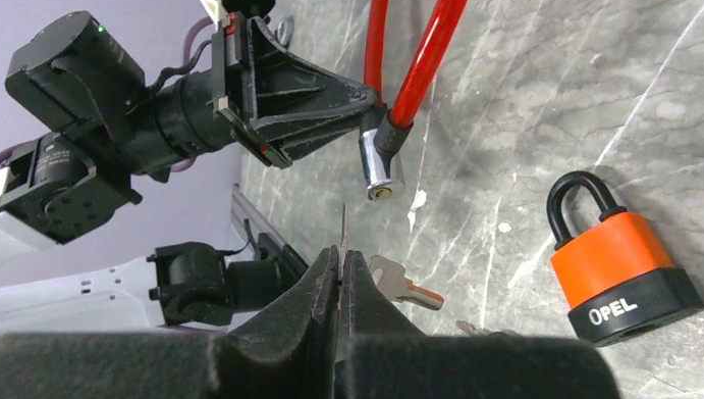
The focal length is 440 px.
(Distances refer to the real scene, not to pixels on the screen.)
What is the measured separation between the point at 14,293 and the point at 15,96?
0.795 feet

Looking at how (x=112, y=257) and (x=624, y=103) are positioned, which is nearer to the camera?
(x=624, y=103)

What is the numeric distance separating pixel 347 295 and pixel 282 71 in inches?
9.80

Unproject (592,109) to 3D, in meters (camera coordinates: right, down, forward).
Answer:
(0.109, -0.041, 0.199)

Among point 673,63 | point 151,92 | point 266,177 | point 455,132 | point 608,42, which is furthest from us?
point 266,177

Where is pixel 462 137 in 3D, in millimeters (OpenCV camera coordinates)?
(69, -39, 275)

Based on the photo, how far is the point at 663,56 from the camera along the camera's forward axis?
0.564ft

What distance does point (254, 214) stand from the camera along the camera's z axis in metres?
0.684

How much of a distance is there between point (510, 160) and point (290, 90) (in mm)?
150

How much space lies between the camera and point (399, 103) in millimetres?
238

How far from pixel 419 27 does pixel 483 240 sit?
160 mm

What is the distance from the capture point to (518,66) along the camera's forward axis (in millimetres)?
236

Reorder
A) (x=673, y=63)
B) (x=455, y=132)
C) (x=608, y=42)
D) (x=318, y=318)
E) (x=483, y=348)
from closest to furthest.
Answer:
(x=483, y=348) → (x=318, y=318) → (x=673, y=63) → (x=608, y=42) → (x=455, y=132)

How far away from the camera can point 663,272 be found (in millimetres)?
155

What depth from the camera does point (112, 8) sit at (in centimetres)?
64.6

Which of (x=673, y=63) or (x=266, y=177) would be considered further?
(x=266, y=177)

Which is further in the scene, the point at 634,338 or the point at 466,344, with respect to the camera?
the point at 634,338

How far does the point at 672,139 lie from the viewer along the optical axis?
0.554 feet

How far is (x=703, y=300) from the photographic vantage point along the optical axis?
15.9 cm

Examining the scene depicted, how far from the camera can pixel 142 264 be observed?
476 mm

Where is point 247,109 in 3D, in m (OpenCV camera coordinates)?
(-0.069, -0.059, 0.291)

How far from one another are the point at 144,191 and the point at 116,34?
0.245 metres

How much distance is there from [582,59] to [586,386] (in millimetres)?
210
